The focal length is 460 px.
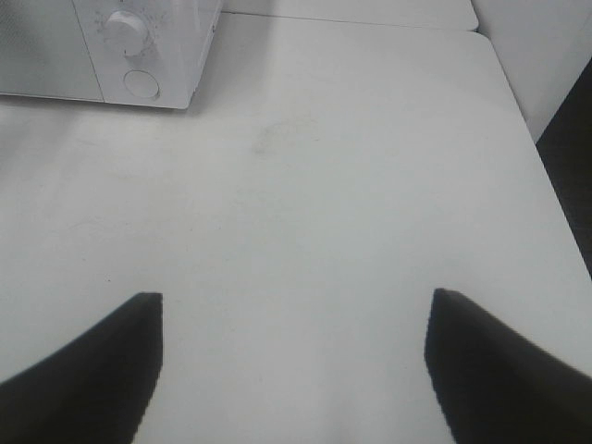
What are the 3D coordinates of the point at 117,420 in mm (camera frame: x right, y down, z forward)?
(-35, 43, 92)

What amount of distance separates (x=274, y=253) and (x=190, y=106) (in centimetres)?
22.6

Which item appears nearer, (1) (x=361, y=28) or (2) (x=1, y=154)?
(2) (x=1, y=154)

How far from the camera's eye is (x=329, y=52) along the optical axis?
63.1cm

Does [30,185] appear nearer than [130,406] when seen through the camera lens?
No

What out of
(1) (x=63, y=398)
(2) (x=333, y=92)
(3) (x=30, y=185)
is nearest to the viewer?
(1) (x=63, y=398)

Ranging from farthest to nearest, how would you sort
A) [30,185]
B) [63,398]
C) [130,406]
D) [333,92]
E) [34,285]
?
[333,92] → [30,185] → [34,285] → [130,406] → [63,398]

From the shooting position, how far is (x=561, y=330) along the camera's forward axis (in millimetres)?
388

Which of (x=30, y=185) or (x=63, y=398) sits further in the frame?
(x=30, y=185)

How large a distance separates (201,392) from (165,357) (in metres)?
0.040

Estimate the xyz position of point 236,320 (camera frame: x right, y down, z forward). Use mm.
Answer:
(-49, 95, 376)

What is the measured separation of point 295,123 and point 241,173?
100 millimetres

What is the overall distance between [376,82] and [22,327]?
464 millimetres

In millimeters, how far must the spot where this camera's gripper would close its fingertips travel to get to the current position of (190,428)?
250

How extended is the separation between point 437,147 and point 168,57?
0.997ft

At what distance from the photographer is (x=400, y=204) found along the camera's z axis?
1.526ft

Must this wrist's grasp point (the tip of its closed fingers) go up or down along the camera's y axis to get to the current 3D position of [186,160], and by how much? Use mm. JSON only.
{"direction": "up", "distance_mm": 77}

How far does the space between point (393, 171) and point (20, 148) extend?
15.40 inches

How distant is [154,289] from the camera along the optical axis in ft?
1.281

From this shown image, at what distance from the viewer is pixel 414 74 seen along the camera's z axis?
61.0cm

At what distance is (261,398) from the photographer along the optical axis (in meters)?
0.339

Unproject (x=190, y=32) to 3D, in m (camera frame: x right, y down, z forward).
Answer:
(-0.111, -0.178, 0.484)

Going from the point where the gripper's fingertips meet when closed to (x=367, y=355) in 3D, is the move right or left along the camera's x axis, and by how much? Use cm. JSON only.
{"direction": "right", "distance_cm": 5.6}

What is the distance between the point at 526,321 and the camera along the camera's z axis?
1.284 feet

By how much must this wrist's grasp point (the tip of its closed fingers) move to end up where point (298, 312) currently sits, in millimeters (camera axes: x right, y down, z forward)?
(2, 58, 263)

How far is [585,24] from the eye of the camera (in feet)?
1.586

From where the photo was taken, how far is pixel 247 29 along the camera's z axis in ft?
2.143
